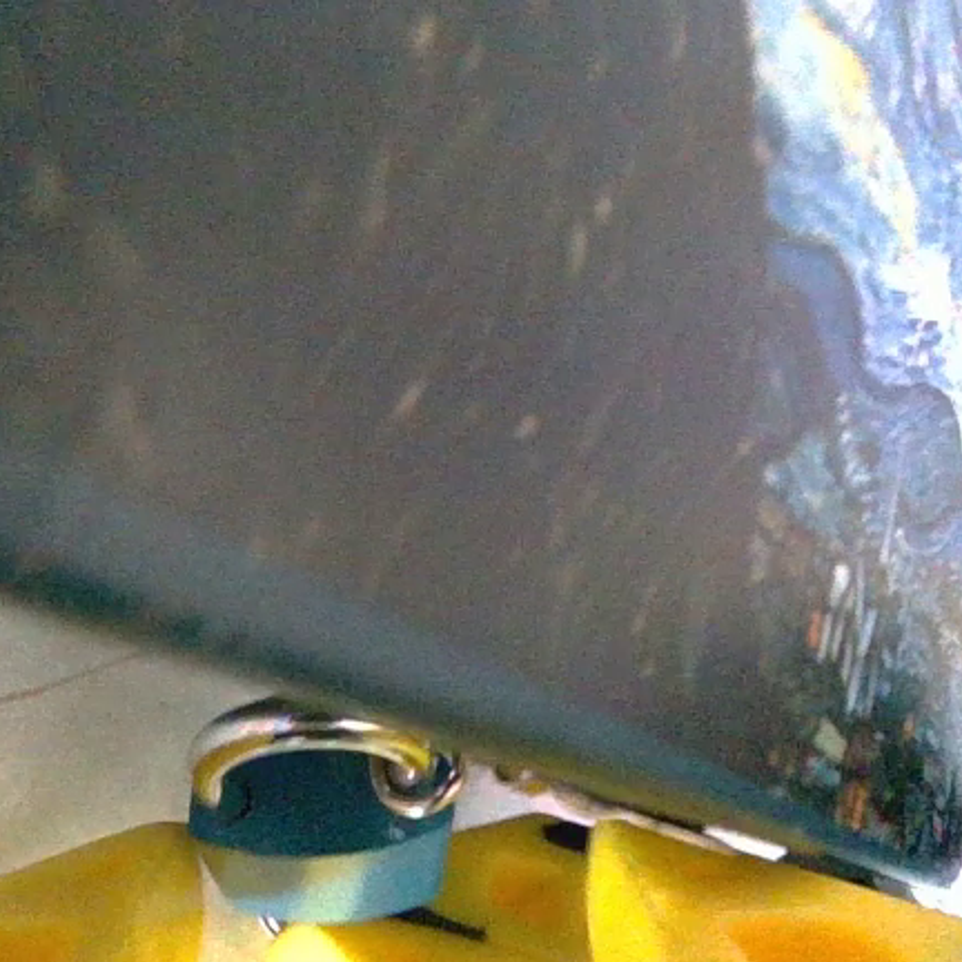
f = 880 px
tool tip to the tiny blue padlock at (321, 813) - 0.015 m
